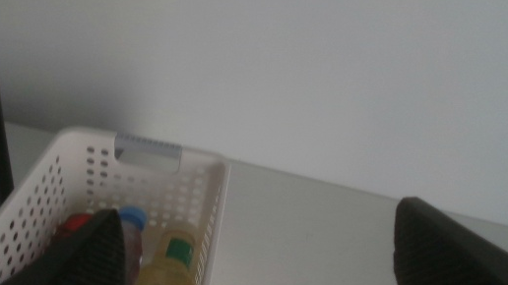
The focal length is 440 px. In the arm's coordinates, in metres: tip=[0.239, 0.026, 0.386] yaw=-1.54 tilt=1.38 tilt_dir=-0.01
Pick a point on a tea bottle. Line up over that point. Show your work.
Tea bottle: at (170, 263)
Spot straight below the gripper: below the picture
Gap right in the picture ≈ -0.026 m
Gap up in the picture ≈ 0.223 m
Picture right, in the arm's axes = (cos(yaw), sin(yaw)) = (cos(-1.54), sin(-1.54)) = (0.031, -1.000)
Picture up, in the arm's axes = (-sin(yaw), cos(yaw)) = (1.000, 0.031)
Move = gap right × picture right + gap up × picture up = -0.026 × (0.031, -1.000) + 0.223 × (1.000, 0.031) = (0.222, 0.033) m
Target = tip + move = (0.239, 0.026) + (0.222, 0.033) = (0.461, 0.059) m
Length of the move = √(0.222² + 0.033²) = 0.224 m
Lined up to begin with (within 0.02 m)? 0.224 ≥ 0.02, so no
